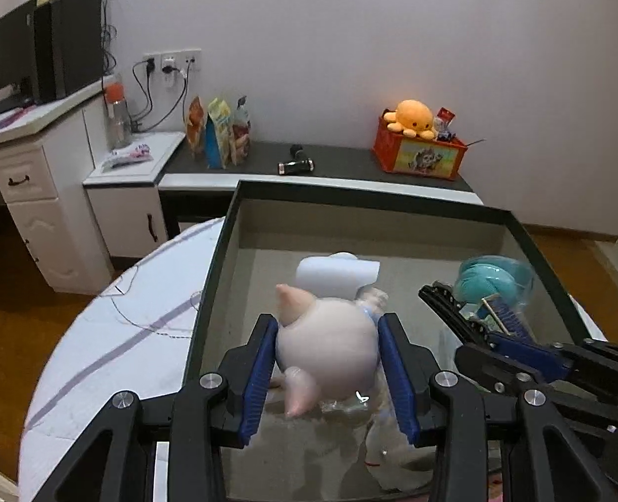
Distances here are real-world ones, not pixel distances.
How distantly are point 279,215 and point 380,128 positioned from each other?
103.6 centimetres

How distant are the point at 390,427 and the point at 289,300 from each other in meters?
0.074

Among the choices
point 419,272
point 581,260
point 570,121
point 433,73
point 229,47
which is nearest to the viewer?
point 419,272

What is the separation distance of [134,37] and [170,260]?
1.139 meters

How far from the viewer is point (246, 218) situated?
0.866ft

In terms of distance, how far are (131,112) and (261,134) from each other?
1.882ft

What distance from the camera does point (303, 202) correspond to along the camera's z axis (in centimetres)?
26.2

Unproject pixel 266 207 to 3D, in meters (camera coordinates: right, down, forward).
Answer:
(-0.037, -0.038, 0.262)

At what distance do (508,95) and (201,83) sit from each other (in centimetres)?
133.1

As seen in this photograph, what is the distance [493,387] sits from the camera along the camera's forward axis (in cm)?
11.3

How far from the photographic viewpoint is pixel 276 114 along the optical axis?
1108mm

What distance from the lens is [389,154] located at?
106.6cm

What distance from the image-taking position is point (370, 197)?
0.263 meters

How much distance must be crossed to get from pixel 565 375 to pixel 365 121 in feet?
3.958

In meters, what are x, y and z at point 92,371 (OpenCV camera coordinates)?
(-0.152, 0.085, 0.162)

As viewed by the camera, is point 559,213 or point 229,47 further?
point 559,213

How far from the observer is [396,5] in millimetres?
822

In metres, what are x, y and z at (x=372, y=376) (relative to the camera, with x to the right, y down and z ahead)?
(0.022, 0.044, 0.099)

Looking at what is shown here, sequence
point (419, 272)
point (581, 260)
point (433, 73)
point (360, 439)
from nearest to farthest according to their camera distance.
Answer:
point (360, 439) < point (419, 272) < point (433, 73) < point (581, 260)

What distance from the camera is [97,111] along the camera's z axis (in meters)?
0.823

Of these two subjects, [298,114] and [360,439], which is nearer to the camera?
[360,439]

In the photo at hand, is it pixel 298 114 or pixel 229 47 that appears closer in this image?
pixel 229 47

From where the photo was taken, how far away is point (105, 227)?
95.0cm
